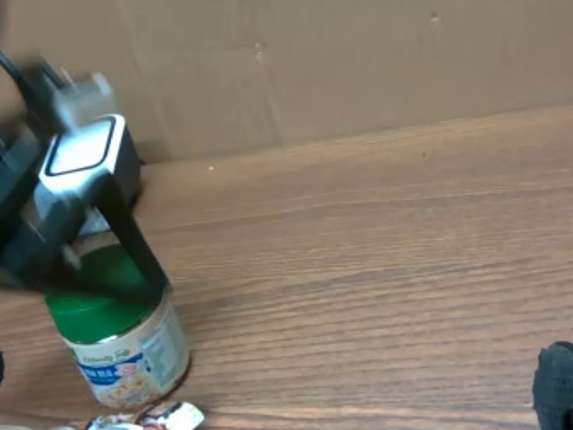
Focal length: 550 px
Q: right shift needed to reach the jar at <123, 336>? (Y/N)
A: N
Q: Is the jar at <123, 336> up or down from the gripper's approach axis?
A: Down.
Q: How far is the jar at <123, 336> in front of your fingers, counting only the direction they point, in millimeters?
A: 172 mm.
